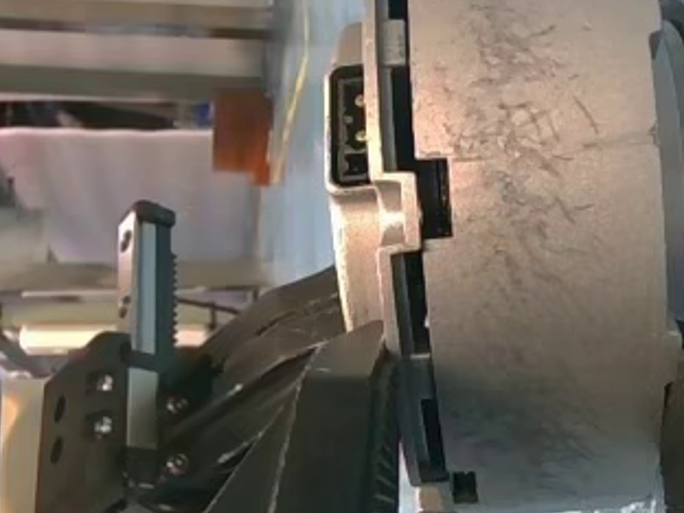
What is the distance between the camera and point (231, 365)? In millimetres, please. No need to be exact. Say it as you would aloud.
one hundred seventy-nine millimetres
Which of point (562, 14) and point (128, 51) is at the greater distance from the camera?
point (128, 51)
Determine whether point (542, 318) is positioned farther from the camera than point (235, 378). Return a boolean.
false
